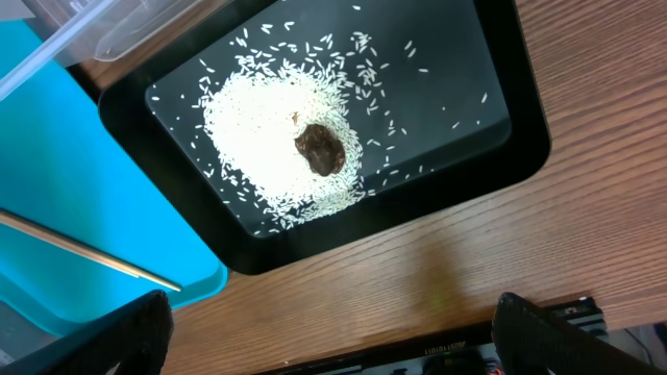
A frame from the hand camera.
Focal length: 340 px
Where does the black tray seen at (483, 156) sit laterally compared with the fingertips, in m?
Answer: right: 0.117m
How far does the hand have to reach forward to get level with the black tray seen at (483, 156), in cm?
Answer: ~17.6cm
